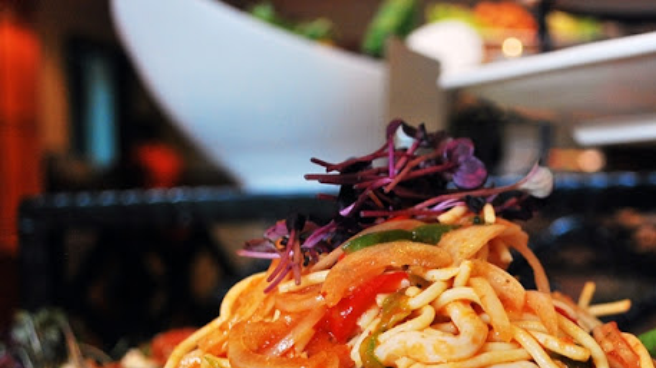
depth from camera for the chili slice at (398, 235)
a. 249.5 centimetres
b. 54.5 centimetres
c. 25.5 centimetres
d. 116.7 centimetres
c.
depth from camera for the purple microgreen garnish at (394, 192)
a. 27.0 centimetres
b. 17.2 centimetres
a.
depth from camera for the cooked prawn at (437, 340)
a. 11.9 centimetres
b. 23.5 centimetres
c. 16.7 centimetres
b.
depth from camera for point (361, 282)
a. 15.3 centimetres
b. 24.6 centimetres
b.
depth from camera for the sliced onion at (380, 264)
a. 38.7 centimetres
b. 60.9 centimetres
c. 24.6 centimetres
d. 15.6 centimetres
c.
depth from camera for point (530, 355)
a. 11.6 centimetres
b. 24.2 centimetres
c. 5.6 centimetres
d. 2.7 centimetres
b.
